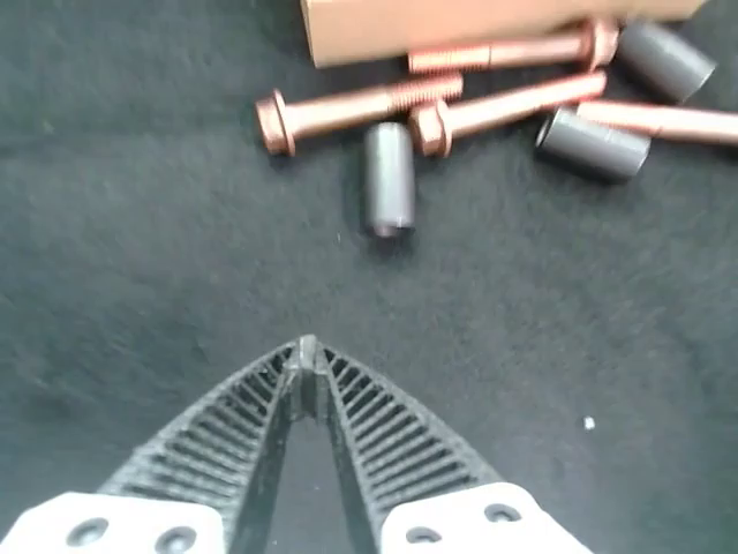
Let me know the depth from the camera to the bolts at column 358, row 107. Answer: Looks like 18.0 cm.
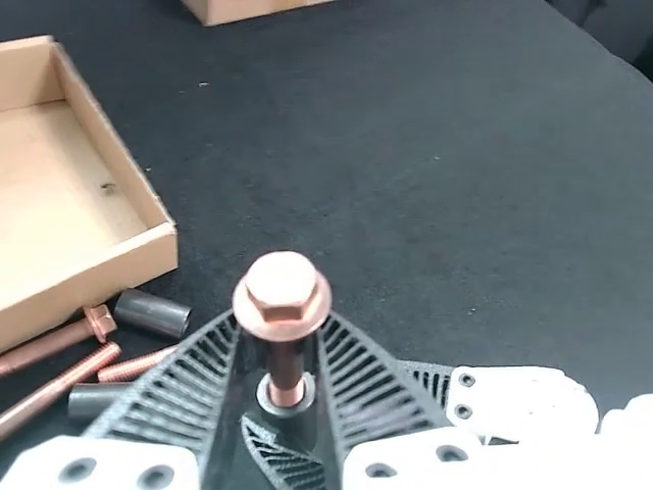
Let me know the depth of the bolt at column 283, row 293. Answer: Looks like 9.8 cm.
